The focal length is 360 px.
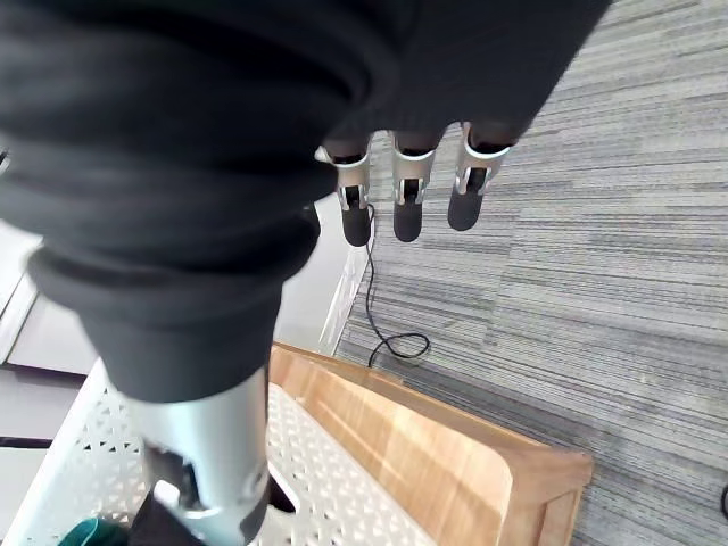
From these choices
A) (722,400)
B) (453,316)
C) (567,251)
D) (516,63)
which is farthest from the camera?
(453,316)

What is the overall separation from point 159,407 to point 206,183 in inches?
1.58

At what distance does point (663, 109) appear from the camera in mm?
543

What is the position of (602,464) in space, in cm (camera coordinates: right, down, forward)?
(32.1, 21.9, 45.2)

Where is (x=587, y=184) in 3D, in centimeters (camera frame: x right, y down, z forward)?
(38.9, -17.1, 58.2)

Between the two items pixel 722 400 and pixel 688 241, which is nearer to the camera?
pixel 722 400

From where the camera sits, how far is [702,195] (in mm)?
480

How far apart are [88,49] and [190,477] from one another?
0.070m

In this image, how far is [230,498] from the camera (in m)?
0.077

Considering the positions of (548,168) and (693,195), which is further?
(548,168)

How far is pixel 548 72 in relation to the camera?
0.219 ft

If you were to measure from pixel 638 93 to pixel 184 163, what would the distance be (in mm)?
780

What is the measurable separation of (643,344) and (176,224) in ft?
1.939

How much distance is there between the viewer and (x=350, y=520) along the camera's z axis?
6.71 inches

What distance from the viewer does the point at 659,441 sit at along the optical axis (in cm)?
42.5

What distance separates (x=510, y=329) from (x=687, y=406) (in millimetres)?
226

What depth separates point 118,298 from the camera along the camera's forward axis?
5.1 centimetres

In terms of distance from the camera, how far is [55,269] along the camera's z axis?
5.1 centimetres

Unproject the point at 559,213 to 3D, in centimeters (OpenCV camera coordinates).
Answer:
(35.2, -12.8, 59.7)

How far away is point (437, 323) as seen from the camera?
68.3 cm

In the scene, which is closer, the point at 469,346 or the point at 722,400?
the point at 722,400

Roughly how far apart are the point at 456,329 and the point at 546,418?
7.77 inches

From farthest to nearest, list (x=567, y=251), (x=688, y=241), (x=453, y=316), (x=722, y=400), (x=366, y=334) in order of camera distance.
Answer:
1. (x=366, y=334)
2. (x=453, y=316)
3. (x=567, y=251)
4. (x=688, y=241)
5. (x=722, y=400)
